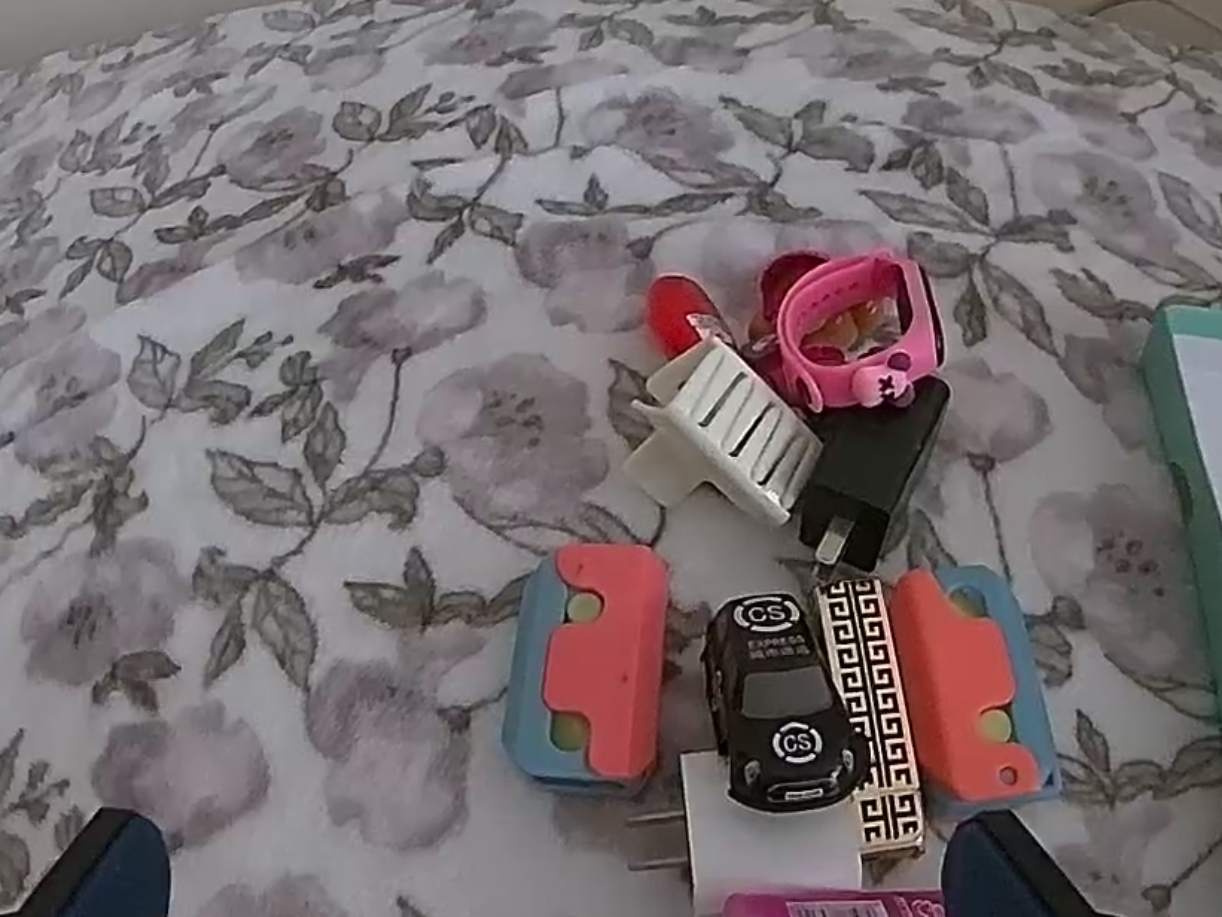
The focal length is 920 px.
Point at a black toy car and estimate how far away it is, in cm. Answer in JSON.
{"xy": [782, 725], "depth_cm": 20.4}
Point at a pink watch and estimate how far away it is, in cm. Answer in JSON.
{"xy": [816, 375], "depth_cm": 24.5}
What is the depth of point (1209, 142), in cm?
35.0
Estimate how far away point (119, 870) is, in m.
0.094
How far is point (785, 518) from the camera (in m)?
0.257
